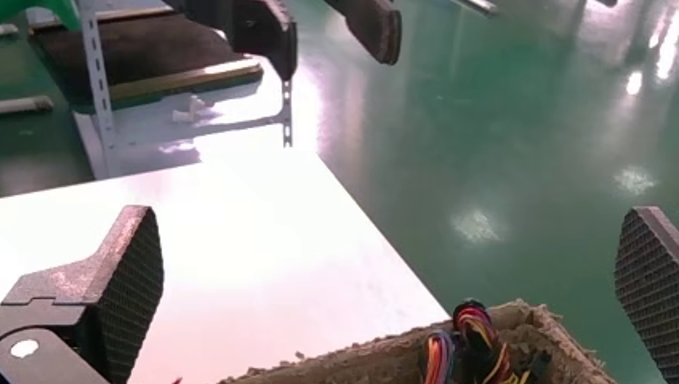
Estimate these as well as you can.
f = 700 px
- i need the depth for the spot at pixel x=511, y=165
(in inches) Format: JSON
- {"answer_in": 91.9}
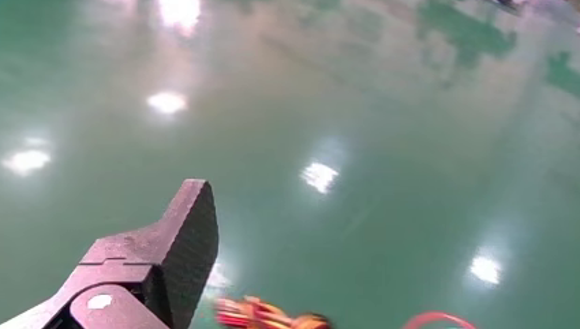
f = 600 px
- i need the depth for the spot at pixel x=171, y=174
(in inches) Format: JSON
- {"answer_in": 81.0}
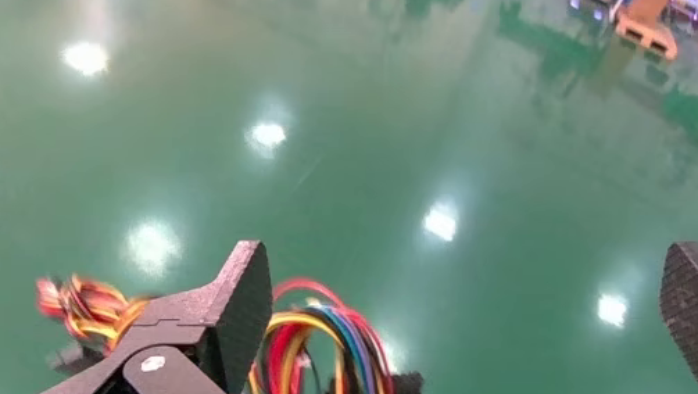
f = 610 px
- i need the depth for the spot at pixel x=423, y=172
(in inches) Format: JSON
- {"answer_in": 91.4}
